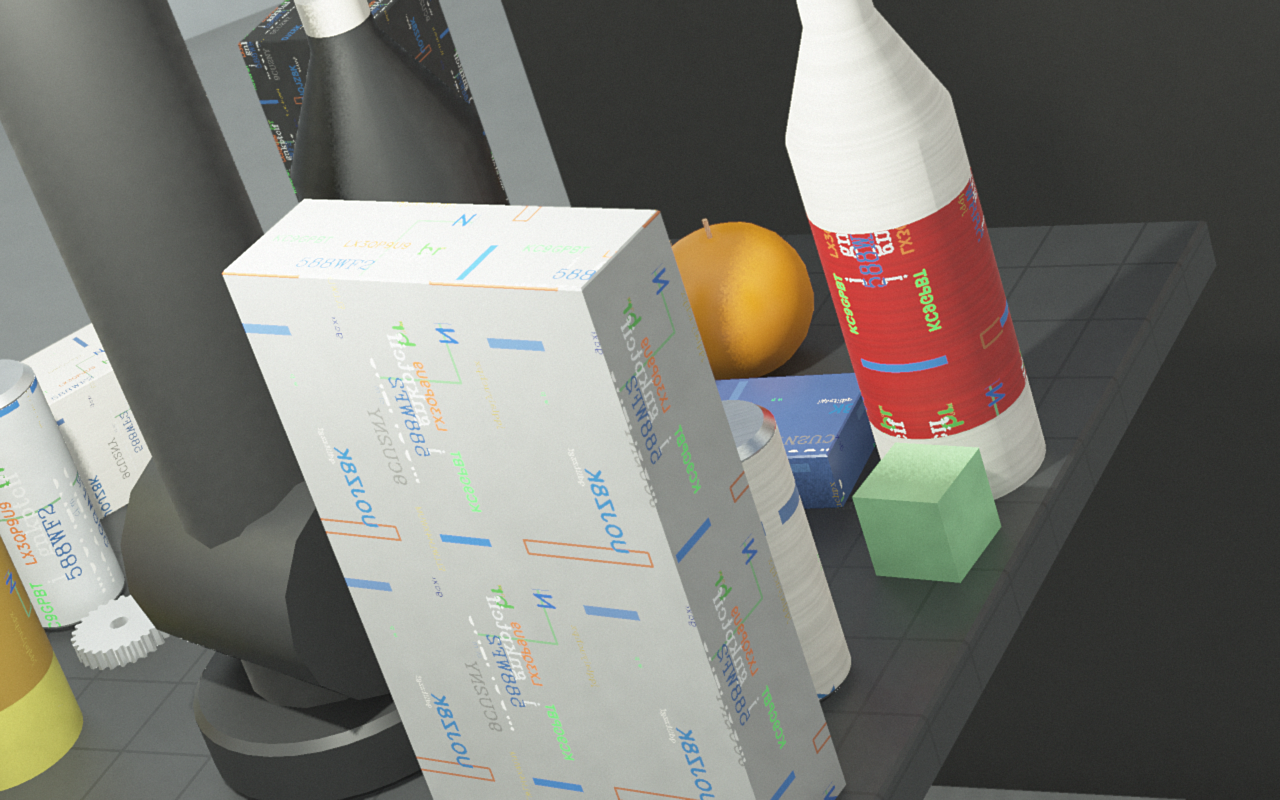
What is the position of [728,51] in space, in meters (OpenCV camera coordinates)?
(0.058, -0.229, 2.226)

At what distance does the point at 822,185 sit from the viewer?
4.886 ft

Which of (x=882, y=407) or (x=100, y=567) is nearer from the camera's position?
(x=882, y=407)

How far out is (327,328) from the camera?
4.344 feet

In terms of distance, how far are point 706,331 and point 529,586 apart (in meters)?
0.35

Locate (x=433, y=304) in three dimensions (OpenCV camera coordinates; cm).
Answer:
(-7.8, -3.6, 128.3)

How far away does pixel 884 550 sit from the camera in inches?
59.97

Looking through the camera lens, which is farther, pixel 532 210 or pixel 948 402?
pixel 948 402

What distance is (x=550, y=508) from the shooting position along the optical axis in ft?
4.32

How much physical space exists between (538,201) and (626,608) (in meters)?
2.29

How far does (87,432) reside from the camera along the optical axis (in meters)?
1.77

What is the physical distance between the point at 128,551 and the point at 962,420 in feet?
1.25

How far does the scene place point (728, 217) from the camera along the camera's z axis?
2305mm

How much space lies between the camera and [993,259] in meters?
1.53

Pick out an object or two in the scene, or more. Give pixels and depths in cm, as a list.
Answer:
- gear [115, 635]: 166.6 cm

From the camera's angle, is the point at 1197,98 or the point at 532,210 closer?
the point at 532,210

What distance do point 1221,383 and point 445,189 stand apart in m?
0.86

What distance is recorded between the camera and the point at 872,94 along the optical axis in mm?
1469
